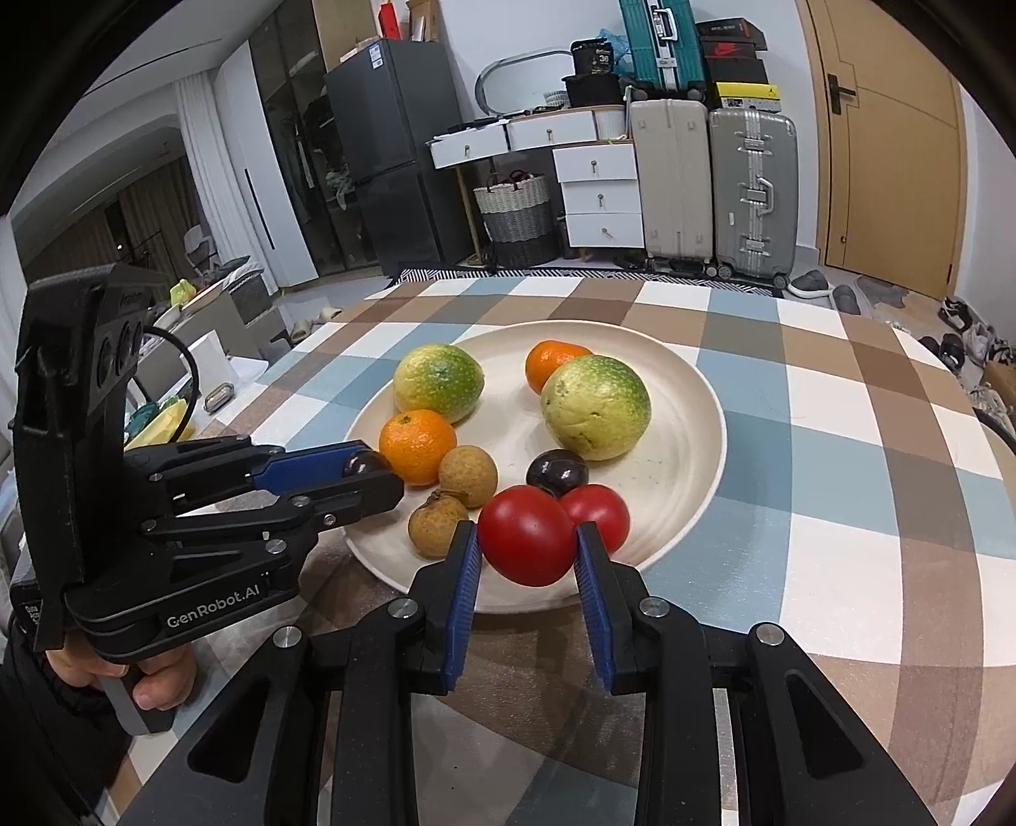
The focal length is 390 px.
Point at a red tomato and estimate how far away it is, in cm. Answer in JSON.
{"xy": [524, 528], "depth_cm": 11.1}
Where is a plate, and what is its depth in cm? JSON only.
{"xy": [668, 480], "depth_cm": 17.2}
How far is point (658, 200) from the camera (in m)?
1.260
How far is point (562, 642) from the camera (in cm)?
13.2
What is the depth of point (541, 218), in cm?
160.4
